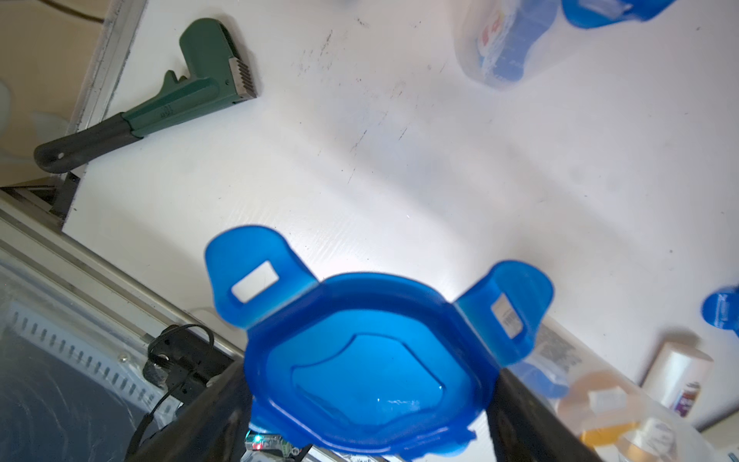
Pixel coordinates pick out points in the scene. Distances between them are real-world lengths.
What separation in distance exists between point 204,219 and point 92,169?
119 millimetres

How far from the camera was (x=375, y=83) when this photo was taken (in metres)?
0.223

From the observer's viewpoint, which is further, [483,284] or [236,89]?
[236,89]

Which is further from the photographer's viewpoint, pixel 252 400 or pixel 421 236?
pixel 421 236

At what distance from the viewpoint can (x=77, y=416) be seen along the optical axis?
301 millimetres

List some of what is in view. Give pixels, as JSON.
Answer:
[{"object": "blue lid", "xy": [359, 352]}]

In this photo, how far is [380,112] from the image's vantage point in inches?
8.95

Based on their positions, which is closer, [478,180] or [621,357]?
[478,180]

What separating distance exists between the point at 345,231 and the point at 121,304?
0.836ft

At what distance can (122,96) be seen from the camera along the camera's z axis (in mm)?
238

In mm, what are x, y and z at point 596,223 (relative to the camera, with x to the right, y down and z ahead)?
(208, -6, 235)

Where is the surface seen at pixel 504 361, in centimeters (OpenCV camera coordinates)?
(4.3, 3.9, 8.2)

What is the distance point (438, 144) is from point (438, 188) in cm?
3.6

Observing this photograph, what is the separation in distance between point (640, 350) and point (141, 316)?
0.517m

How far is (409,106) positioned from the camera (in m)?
0.225

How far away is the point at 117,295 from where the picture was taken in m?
0.275

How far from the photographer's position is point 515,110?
0.724 ft

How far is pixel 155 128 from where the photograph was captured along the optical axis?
23.0 centimetres
